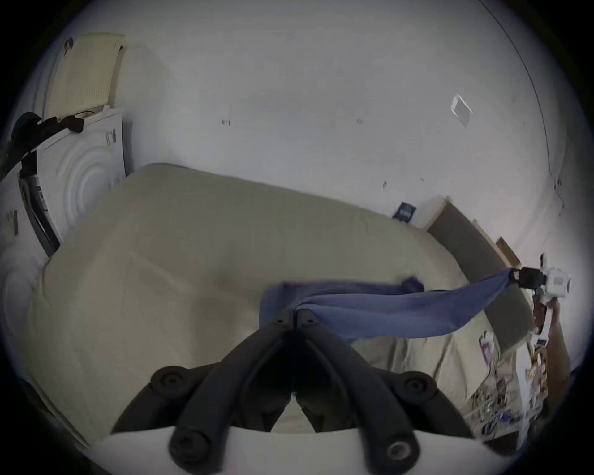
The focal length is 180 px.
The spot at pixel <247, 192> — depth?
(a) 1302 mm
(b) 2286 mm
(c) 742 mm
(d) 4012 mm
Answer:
c
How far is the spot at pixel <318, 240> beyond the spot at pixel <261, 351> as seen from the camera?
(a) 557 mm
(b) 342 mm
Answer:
a
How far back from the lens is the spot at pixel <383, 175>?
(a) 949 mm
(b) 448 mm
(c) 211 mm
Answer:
a
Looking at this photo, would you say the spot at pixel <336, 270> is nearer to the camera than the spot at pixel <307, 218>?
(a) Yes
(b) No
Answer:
a
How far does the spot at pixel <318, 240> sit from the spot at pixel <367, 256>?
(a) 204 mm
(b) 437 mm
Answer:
a
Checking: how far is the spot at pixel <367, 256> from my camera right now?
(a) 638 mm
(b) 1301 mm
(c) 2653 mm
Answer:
a
